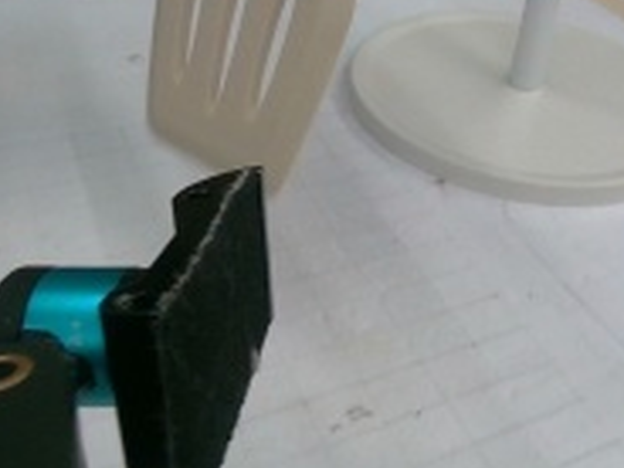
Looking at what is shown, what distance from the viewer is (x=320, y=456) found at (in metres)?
0.246

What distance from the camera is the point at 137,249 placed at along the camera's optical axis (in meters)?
0.324

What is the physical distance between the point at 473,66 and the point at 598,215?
139mm

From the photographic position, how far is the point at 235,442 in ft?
0.823

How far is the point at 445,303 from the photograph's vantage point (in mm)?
301

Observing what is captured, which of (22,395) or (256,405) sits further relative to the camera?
(256,405)

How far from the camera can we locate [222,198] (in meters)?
0.092

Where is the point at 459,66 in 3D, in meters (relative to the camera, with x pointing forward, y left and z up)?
(0.442, -0.091, 0.103)

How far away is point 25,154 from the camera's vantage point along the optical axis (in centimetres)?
37.4

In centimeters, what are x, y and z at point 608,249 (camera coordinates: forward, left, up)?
(33.0, -13.8, -0.7)

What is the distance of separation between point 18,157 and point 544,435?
0.274 metres

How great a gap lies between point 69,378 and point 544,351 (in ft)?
0.800

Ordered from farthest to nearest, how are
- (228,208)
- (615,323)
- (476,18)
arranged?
(476,18) > (615,323) > (228,208)

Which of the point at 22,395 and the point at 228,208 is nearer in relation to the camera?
the point at 22,395

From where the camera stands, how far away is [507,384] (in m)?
0.268

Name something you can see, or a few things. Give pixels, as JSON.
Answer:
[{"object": "spatula blade", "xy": [239, 25]}]

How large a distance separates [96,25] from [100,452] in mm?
324

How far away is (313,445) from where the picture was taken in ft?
0.817
